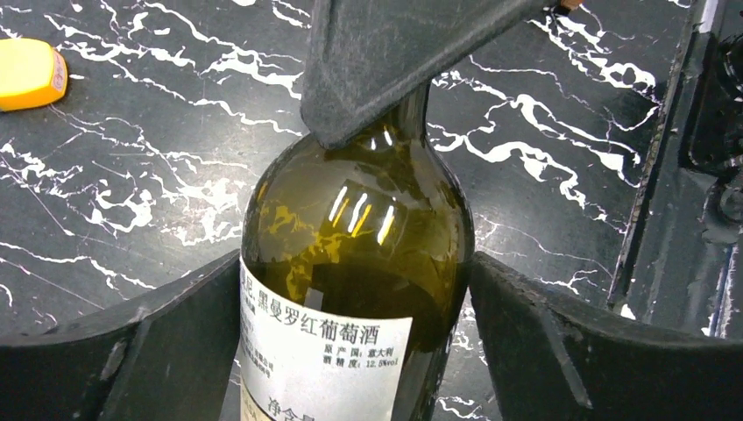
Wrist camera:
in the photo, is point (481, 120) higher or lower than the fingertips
Higher.
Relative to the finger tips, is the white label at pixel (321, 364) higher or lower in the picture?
Lower.
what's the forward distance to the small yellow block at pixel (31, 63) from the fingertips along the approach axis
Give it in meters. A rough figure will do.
0.16 meters.
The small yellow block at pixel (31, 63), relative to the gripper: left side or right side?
Left.
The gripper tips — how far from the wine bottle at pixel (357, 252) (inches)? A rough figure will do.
2 inches.
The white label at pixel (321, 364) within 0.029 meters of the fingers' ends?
No.
